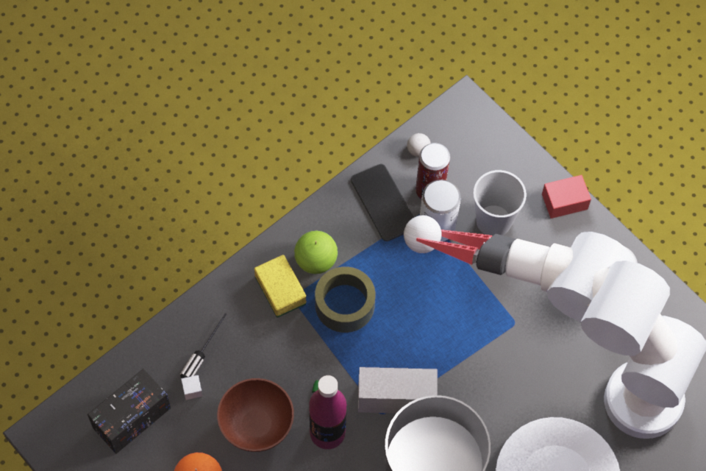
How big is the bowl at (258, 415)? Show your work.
Physical span: about 12.6 cm
Edge pixels: (218, 415), (293, 415)
Apparent span = 293 - 218 = 75 px
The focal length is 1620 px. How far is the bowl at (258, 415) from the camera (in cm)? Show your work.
Depth = focal length * physical span / apparent span = 1620 * 12.6 / 75 = 272.2 cm
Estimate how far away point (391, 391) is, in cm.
267.4
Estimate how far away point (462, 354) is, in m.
2.781
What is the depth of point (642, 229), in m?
3.813
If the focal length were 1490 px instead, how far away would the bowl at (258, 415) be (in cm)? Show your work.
Depth = focal length * physical span / apparent span = 1490 * 12.6 / 75 = 250.3 cm
